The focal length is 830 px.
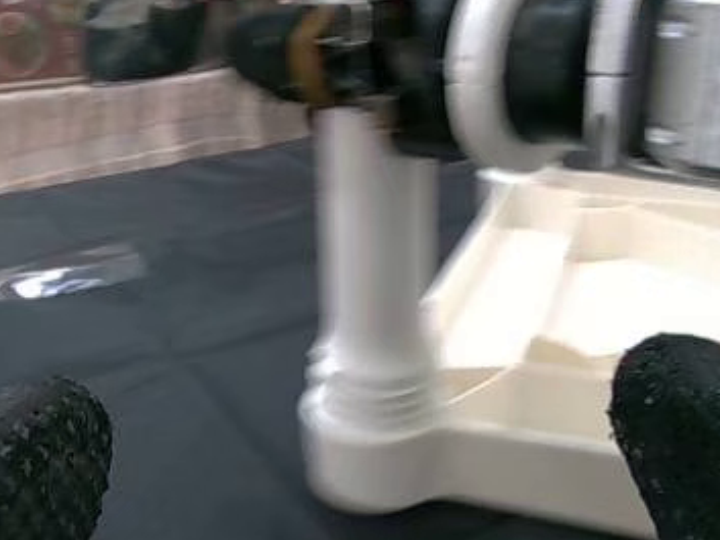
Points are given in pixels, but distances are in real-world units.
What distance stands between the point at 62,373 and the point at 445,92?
0.855 feet

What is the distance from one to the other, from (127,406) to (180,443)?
0.138 ft

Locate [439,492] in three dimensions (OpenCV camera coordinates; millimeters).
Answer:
(30, 83, 309)

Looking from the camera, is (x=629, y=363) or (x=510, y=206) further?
(x=510, y=206)

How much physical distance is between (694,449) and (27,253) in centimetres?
52.3

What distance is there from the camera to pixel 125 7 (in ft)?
3.76

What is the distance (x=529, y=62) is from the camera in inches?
8.36

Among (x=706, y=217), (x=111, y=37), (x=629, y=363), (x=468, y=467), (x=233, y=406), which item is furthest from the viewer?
(x=111, y=37)

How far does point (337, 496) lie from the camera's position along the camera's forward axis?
0.30m

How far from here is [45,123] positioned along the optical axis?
111.7 cm

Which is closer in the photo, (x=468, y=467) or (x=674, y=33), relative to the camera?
(x=674, y=33)

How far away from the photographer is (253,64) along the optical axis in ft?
0.83

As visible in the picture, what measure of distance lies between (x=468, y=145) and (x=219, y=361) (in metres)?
0.22

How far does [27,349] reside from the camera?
0.42 meters

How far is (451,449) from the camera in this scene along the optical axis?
0.983ft

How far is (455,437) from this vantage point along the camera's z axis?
0.30 metres

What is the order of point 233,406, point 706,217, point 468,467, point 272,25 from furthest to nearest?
point 706,217 > point 233,406 > point 468,467 > point 272,25

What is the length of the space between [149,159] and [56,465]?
1.16 metres

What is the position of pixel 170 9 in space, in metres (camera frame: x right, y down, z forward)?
(-0.274, -0.376, 1.211)

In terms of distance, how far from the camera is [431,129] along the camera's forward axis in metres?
0.23

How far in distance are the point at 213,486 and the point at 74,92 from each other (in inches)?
36.58

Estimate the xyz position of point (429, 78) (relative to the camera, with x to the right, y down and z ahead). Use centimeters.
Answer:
(1.8, -5.1, 22.6)

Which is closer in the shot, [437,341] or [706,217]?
[437,341]
